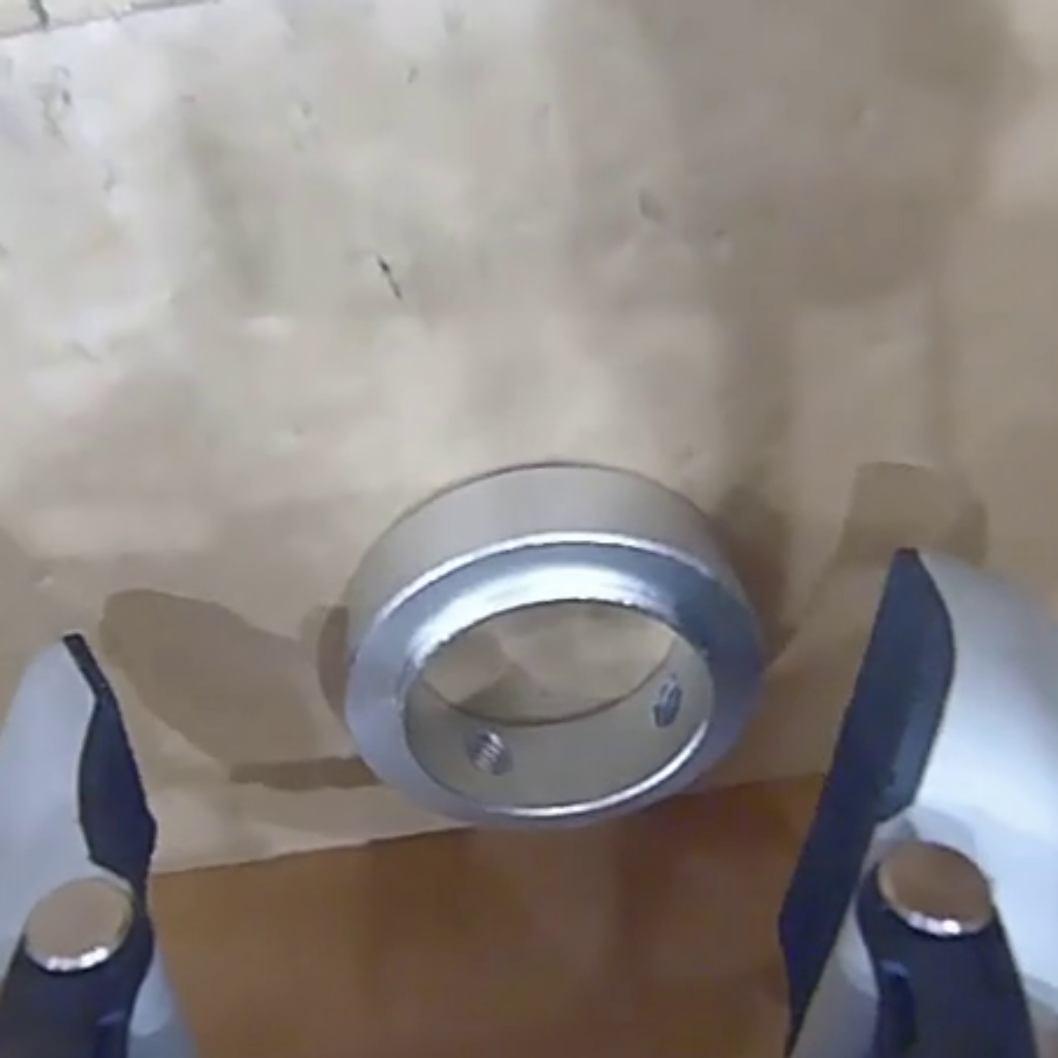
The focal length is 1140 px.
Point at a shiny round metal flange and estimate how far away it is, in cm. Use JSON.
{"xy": [548, 534], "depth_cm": 12.4}
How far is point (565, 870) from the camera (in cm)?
16.5
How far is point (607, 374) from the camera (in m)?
0.121
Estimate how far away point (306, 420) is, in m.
0.121
